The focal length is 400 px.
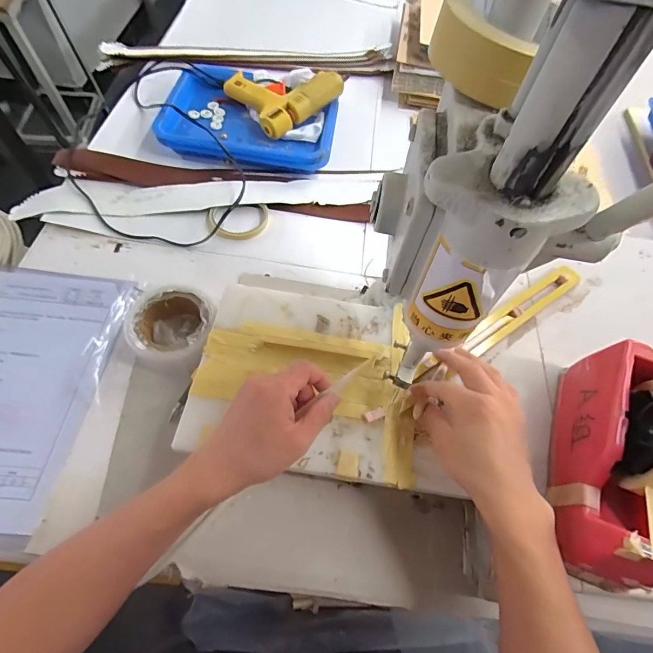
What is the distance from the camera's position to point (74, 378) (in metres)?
0.463

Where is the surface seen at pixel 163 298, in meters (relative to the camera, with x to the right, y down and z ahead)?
(-0.195, -0.034, 0.480)

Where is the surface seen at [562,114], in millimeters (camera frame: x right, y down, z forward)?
(94, -85, 157)

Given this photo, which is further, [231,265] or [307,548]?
[231,265]

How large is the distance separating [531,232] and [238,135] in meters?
0.612

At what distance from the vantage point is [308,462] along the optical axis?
0.387 m

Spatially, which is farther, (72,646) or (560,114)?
(72,646)

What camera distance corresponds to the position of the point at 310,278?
1.871 ft

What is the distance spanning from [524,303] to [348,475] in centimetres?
30.5

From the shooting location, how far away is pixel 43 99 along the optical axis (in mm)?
1349

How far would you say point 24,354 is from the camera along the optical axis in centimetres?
47.7

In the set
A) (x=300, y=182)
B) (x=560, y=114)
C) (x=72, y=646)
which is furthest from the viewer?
(x=300, y=182)

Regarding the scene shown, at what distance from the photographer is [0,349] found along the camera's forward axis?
0.477m

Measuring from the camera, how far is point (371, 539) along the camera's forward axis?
41.2cm

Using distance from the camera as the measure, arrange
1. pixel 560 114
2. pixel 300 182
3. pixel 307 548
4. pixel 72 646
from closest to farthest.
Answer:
pixel 560 114, pixel 72 646, pixel 307 548, pixel 300 182

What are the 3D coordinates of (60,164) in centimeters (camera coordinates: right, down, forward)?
(-39.3, -24.0, 59.2)

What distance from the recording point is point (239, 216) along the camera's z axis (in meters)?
0.595

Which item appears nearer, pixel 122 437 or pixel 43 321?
pixel 122 437

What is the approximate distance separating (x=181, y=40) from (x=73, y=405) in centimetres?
86.9

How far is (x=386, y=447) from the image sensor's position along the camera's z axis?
398mm

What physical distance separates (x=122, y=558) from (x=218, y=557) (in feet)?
0.325

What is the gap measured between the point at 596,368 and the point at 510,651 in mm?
255

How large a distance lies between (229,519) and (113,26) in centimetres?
206.4
